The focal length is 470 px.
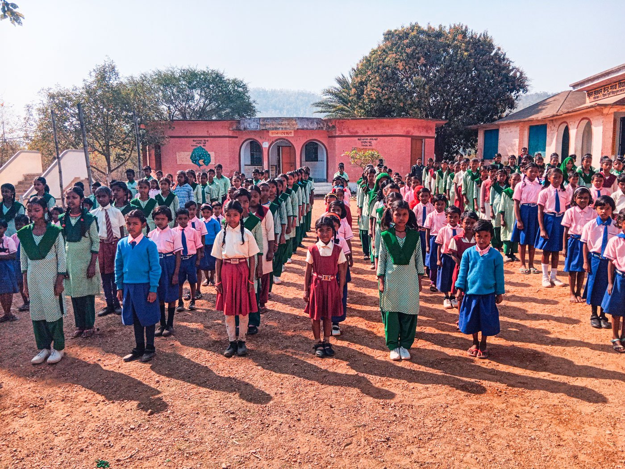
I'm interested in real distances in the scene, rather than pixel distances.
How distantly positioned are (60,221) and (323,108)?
2643cm

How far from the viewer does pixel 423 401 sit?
389 cm

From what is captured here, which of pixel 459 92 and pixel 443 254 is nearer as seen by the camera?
pixel 443 254

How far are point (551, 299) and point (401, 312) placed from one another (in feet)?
10.1

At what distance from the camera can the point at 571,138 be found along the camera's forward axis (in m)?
17.3

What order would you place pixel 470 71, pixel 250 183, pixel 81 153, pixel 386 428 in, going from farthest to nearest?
pixel 470 71
pixel 81 153
pixel 250 183
pixel 386 428

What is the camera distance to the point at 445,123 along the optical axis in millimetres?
26375

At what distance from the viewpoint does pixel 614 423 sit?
11.5 feet

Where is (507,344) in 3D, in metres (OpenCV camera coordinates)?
(2.09, 1.18, 5.08)

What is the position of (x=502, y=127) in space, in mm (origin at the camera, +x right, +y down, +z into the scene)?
(8959, -5010, 22266)

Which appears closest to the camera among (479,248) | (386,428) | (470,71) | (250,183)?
(386,428)

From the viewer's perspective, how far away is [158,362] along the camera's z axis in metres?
4.75

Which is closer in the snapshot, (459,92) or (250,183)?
(250,183)

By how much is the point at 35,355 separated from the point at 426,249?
5.43 meters

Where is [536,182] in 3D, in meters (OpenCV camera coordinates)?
(3.56, -0.83, 7.52)

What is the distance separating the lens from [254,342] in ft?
17.3

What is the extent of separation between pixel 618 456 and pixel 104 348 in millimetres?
4772

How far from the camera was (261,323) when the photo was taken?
19.2 feet

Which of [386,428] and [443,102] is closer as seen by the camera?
[386,428]

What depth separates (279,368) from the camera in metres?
4.57

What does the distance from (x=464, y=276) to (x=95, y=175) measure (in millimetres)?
23490

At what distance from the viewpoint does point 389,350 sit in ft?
16.2

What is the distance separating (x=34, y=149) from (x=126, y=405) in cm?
1999
